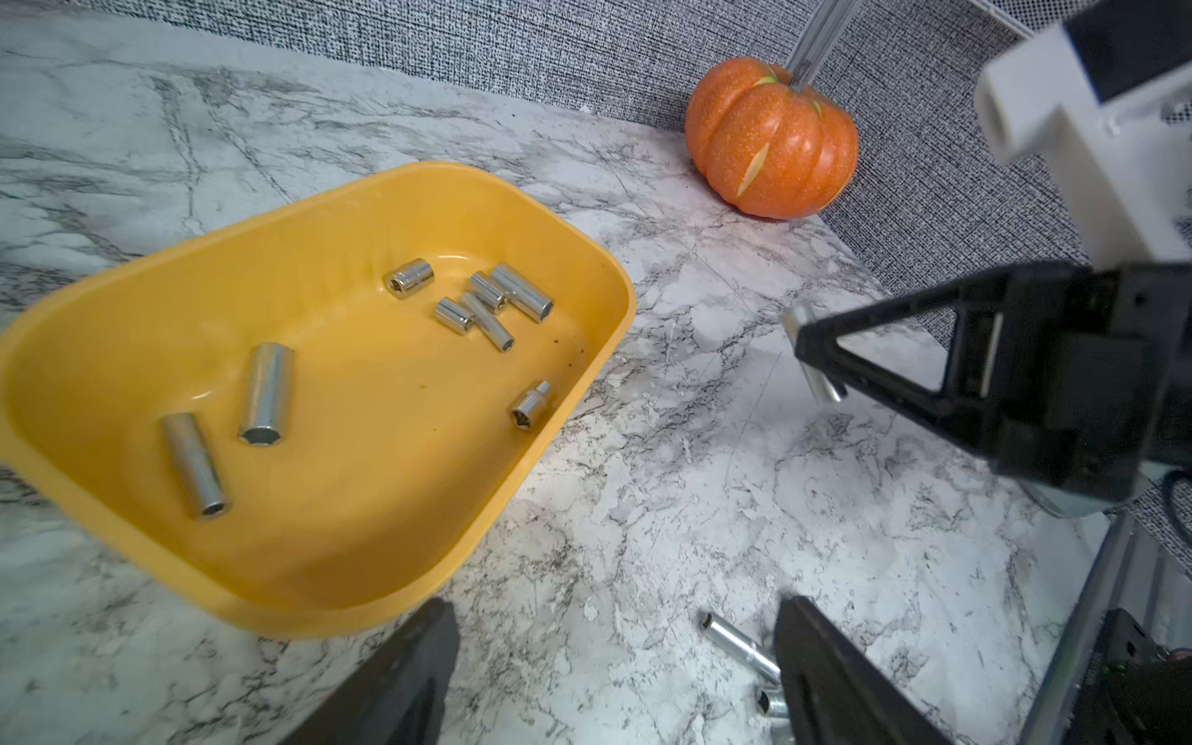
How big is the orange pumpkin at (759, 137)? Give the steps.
Real size: about 20.2 cm
Edge pixels: (693, 92), (839, 192)
Size in the image = sqrt((839 - 693)^2 + (192 - 92)^2) = 177 px
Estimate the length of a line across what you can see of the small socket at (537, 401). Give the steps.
Real size: about 3.1 cm
Edge pixels: (514, 424), (551, 388)
Size in the image = sqrt((551 - 514)^2 + (424 - 388)^2) = 52 px
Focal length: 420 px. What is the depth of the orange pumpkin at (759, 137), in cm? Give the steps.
Depth = focal length * real size / size in the image = 420 * 20.2 / 177 = 47.9 cm
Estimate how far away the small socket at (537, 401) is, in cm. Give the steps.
Depth = focal length * real size / size in the image = 420 * 3.1 / 52 = 25.0 cm
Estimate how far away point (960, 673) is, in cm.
26.6
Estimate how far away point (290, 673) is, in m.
0.153
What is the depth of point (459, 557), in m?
0.137
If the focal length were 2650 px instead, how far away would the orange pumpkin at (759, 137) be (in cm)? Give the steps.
Depth = focal length * real size / size in the image = 2650 * 20.2 / 177 = 302.4 cm
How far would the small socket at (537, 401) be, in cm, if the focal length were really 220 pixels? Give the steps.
Depth = focal length * real size / size in the image = 220 * 3.1 / 52 = 13.1 cm
